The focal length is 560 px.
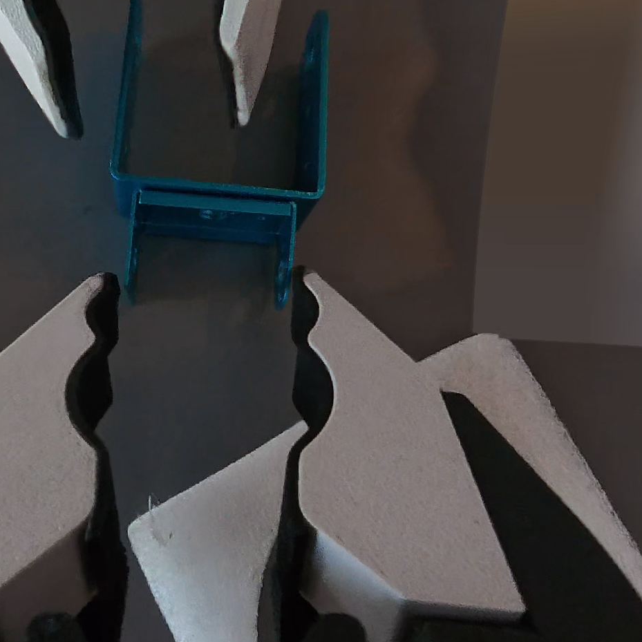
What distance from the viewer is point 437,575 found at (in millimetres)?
69

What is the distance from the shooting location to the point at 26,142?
0.501 feet

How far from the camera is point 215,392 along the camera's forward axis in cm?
15.5

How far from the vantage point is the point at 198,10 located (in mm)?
178

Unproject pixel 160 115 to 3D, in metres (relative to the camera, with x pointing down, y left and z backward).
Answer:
(-0.065, 0.052, -0.167)

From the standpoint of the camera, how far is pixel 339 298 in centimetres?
12.1

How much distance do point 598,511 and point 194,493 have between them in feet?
0.351

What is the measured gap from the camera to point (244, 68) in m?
0.134

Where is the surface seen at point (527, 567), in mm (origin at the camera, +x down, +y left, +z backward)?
(29, -23, -73)

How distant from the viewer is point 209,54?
176 mm

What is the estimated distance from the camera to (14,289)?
5.65 inches
